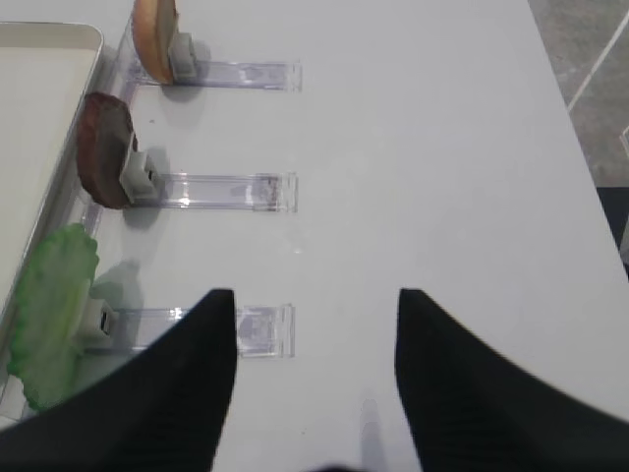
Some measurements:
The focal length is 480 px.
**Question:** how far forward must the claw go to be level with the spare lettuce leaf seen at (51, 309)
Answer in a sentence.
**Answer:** The forward distance from the fingertips along the gripper's pointing direction to the spare lettuce leaf seen at (51, 309) is 14.1 cm.

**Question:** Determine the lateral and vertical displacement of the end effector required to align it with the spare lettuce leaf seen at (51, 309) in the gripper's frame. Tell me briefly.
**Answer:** Move the gripper 15.5 cm left and 8.5 cm down.

